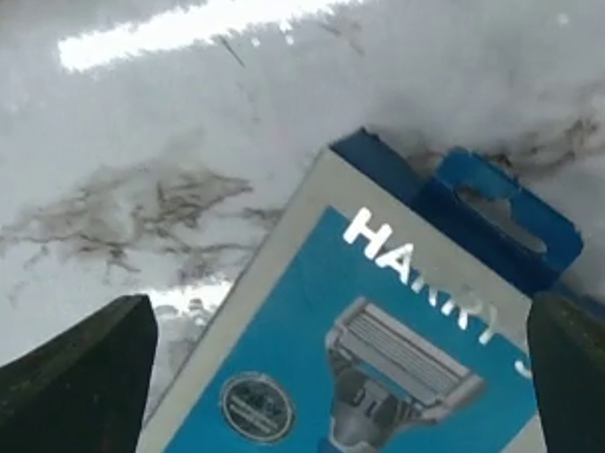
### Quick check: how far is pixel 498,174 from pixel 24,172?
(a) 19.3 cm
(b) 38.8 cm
a

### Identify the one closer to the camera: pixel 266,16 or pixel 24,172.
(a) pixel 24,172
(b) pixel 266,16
b

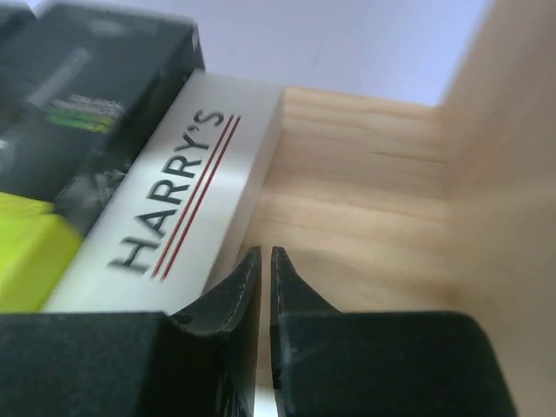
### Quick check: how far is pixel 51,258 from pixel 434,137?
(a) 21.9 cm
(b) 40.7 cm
a

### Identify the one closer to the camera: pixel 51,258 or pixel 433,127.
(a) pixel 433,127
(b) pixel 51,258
b

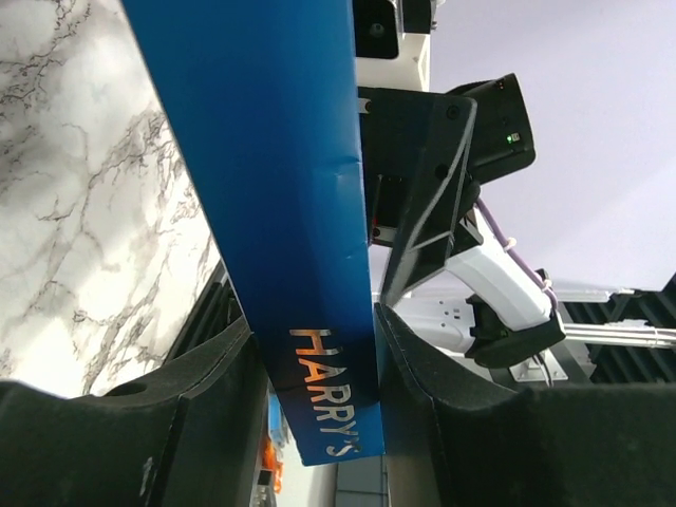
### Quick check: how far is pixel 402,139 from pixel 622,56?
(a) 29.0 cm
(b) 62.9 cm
b

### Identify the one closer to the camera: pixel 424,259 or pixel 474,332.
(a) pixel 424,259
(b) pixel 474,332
a

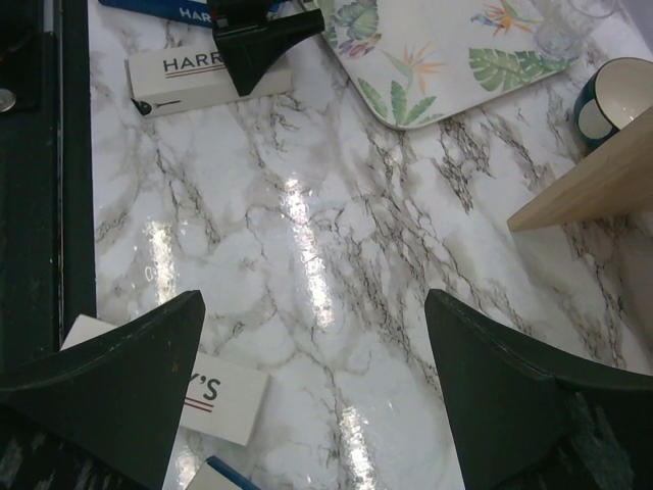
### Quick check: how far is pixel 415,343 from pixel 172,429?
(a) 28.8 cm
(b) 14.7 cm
a

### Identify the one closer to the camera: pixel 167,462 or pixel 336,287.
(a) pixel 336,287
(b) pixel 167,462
b

